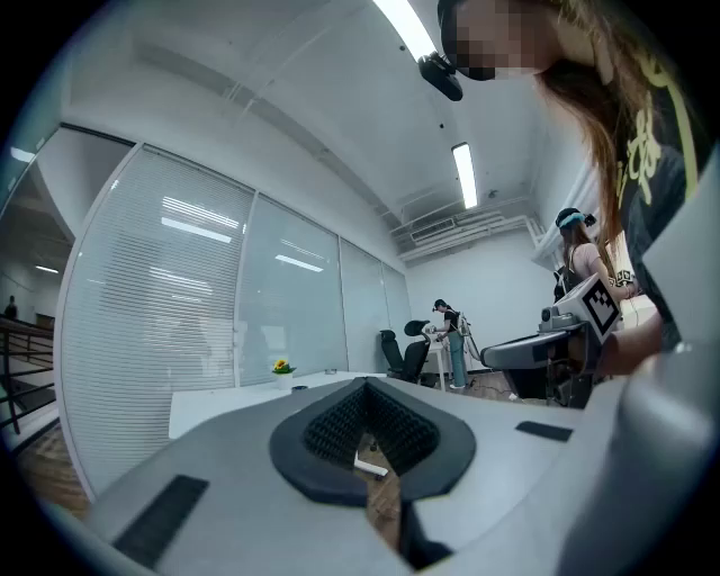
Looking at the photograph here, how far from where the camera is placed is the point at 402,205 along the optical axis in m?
2.980

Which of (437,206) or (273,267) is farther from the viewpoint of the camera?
(437,206)

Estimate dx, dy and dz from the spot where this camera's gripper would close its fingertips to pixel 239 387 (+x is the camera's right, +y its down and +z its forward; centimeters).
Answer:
(-76.2, 54.5, 70.1)

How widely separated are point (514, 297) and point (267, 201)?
157.77 inches

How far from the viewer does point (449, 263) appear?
3.410m

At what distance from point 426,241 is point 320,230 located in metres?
2.279

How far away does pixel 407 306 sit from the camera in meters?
3.462

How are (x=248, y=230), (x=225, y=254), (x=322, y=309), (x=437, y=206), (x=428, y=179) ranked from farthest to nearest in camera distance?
(x=437, y=206) → (x=428, y=179) → (x=322, y=309) → (x=248, y=230) → (x=225, y=254)

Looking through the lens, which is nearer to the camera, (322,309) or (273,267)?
(273,267)

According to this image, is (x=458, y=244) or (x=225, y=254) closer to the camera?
(x=225, y=254)

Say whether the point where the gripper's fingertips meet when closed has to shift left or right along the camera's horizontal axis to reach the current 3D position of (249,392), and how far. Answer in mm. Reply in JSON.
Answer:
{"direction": "left", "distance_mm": 647}

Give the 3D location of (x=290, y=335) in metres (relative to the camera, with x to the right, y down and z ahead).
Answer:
(-0.569, 0.365, 1.253)

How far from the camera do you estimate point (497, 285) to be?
9.079 ft

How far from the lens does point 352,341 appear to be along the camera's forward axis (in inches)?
72.15

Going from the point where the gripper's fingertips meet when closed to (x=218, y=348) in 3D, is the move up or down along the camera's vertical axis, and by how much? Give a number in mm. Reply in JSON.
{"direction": "down", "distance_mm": 296}

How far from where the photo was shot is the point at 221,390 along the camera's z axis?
0.705 m

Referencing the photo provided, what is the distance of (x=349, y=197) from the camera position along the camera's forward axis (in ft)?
8.273

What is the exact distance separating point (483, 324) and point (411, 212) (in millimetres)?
2624

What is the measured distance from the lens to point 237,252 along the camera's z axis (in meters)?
1.033

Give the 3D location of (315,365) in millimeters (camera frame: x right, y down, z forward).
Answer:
(-409, 654, 1366)

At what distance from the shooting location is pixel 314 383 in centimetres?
102.9

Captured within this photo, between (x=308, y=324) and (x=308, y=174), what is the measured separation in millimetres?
1810

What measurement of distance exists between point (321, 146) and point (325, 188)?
0.628m

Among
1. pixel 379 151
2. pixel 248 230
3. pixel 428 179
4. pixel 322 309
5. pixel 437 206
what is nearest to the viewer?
pixel 248 230

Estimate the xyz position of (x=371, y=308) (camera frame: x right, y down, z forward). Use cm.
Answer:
(12.2, 26.5, 231.5)

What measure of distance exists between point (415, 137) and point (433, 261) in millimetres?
2496

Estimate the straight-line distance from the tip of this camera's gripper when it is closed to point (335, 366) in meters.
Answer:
1.616
